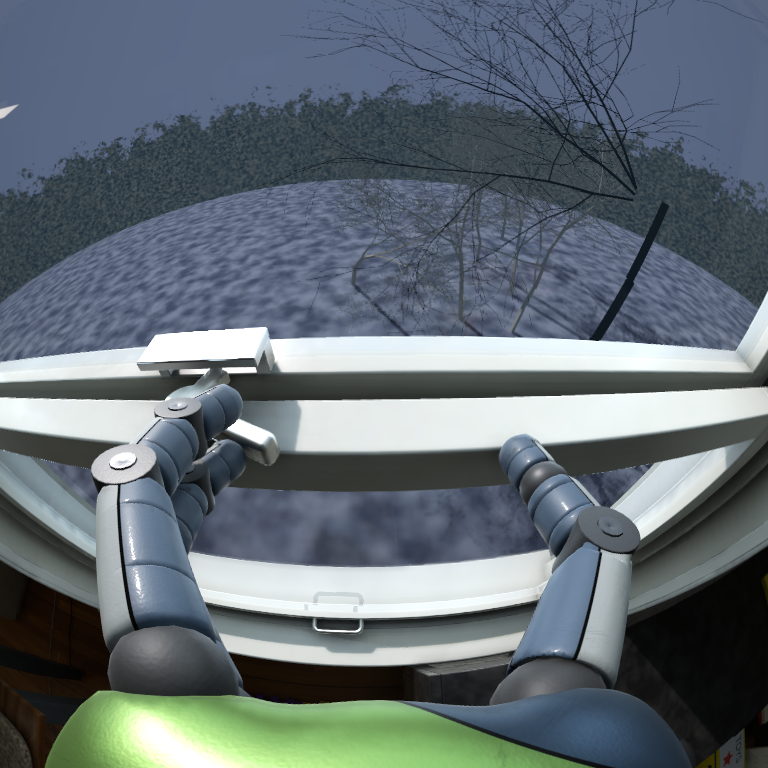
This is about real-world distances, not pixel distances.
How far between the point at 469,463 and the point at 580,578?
0.09 m

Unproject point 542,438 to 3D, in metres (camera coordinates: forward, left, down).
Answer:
(0.145, -0.074, 0.025)

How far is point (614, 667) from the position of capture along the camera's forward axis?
0.04 metres

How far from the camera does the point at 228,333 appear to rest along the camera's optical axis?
0.16m

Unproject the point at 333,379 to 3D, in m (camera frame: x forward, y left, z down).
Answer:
(0.176, 0.026, -0.002)

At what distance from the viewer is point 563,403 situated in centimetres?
16.0

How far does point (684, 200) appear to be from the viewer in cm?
1444.6

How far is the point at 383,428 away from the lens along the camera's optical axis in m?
0.15

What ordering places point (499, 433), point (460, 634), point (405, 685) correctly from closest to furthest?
point (499, 433) → point (460, 634) → point (405, 685)

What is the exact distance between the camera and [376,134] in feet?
69.13

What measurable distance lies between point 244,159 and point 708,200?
34.13m

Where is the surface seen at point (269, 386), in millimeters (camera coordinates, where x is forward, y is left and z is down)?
(178, 62, 1)

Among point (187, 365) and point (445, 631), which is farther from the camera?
point (445, 631)

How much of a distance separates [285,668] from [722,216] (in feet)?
94.72

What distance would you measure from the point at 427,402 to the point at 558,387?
87 mm

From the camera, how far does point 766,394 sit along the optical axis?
16.3 centimetres

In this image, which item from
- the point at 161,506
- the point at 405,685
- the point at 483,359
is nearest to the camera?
the point at 161,506

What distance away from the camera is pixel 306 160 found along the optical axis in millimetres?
22189

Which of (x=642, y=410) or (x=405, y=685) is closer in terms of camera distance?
(x=642, y=410)

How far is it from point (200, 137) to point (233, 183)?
4903mm

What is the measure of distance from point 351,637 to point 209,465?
70.7 centimetres

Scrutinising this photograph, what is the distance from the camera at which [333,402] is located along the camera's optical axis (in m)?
0.16

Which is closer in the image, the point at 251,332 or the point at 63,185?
the point at 251,332
